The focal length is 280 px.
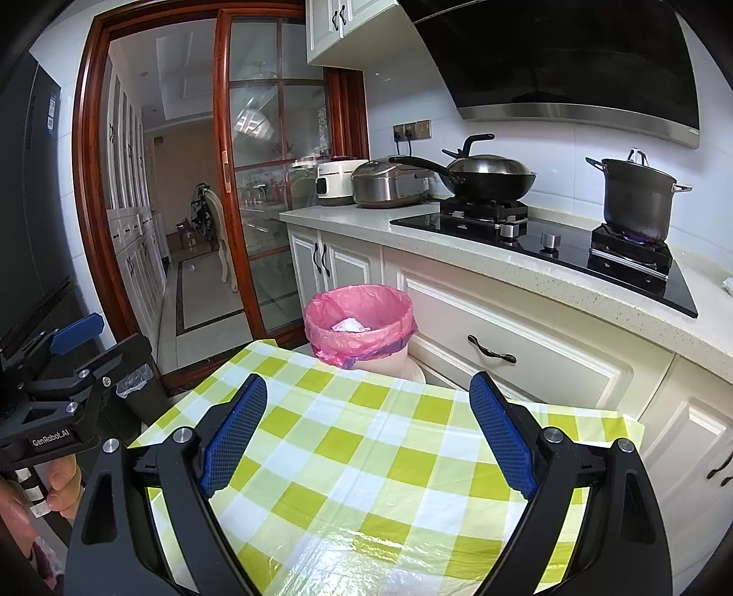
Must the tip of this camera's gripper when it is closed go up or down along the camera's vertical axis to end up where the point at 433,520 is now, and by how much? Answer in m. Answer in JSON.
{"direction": "down", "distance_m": 0.222}

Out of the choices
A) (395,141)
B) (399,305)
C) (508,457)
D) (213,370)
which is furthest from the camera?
(213,370)

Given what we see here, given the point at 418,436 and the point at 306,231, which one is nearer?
the point at 418,436

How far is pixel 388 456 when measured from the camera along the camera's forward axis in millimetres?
353

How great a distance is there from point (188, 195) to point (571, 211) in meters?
5.589

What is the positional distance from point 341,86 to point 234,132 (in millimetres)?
689

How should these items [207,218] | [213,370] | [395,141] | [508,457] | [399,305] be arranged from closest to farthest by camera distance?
[508,457]
[399,305]
[395,141]
[213,370]
[207,218]

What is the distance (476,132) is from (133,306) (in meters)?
2.057

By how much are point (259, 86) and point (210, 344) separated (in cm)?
167.3

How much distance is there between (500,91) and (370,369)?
93.9 cm

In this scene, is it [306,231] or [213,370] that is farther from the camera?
[213,370]

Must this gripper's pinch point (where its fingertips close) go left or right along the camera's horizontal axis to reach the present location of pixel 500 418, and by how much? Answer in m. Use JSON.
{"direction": "right", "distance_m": 0.046}

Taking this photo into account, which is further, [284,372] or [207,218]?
[207,218]

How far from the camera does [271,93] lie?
45.86 inches

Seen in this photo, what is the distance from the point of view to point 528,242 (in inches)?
20.83

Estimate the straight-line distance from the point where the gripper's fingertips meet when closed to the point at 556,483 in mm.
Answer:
92

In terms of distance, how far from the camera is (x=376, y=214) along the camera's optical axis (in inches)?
38.41

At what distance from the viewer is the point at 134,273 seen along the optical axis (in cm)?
149.0

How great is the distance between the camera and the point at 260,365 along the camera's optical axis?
0.559m

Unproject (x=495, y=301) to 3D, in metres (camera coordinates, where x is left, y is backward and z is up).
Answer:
(-0.253, -0.525, 0.004)

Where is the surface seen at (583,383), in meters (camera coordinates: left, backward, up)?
(-0.394, -0.392, -0.146)

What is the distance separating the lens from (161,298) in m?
2.386

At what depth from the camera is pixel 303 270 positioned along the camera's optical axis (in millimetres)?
1326

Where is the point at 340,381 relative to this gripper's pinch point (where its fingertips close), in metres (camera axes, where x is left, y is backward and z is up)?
(0.053, -0.379, -0.108)

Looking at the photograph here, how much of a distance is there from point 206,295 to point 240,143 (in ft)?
5.992

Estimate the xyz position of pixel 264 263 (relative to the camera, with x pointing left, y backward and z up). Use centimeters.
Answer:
(59.1, -151.8, 22.4)

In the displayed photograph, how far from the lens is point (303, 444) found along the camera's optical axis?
37.8cm
